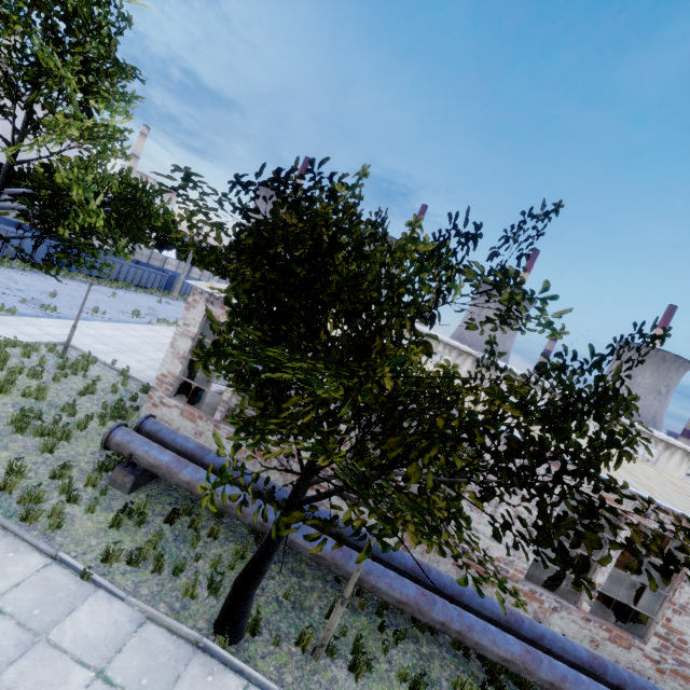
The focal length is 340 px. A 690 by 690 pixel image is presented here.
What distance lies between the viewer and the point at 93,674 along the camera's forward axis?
4895 millimetres

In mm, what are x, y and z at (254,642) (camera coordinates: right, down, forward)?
(-1649, 5441, 6320)

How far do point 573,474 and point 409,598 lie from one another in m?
6.41

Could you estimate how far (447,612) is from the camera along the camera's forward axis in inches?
292

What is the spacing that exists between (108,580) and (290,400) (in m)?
5.89

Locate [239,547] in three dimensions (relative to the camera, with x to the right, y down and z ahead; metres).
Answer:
(-2.43, 4.67, 7.97)

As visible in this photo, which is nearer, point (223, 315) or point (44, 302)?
point (223, 315)

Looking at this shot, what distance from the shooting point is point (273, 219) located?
11.3ft

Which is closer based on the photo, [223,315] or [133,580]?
[133,580]

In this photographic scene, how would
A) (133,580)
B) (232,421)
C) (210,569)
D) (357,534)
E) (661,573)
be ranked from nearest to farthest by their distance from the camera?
(661,573)
(357,534)
(232,421)
(133,580)
(210,569)

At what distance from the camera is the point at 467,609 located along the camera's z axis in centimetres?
827

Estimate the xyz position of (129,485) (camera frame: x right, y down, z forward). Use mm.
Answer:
(-5187, 3393, 8320)

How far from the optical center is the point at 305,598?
7727mm

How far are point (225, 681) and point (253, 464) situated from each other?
20.2 ft

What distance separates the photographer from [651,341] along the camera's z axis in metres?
3.99

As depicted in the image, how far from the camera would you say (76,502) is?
7.46 metres

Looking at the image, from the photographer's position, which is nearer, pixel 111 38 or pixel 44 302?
pixel 111 38

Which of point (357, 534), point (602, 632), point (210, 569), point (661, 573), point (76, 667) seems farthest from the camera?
point (602, 632)

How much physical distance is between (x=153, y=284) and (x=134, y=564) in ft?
124

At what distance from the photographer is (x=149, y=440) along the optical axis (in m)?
8.61

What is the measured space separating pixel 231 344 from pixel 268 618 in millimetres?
6445

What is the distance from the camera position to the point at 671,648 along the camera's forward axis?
9.78m

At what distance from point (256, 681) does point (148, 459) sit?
4.98 metres
